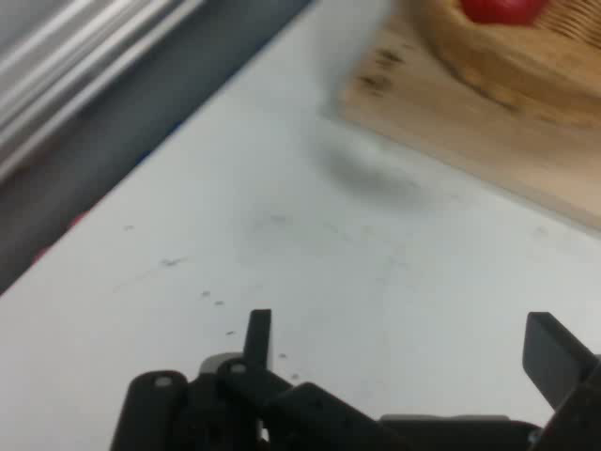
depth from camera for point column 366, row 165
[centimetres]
Point column 366, row 165 sits about 39.0 cm away.
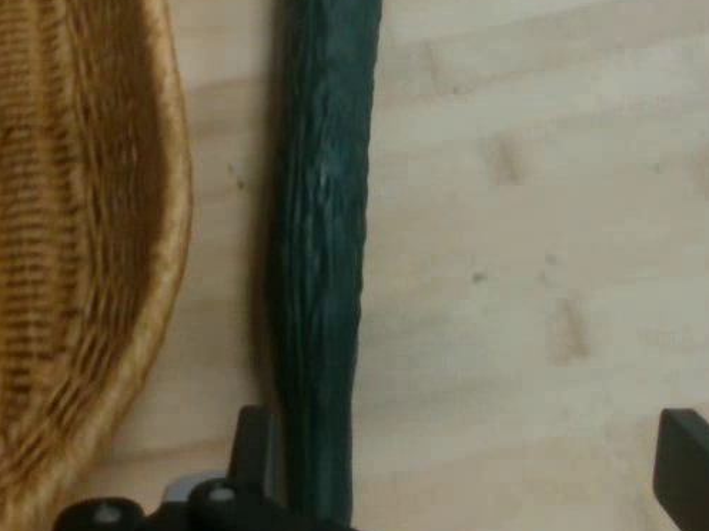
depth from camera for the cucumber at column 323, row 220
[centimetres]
The cucumber at column 323, row 220 sits about 29.6 cm away.
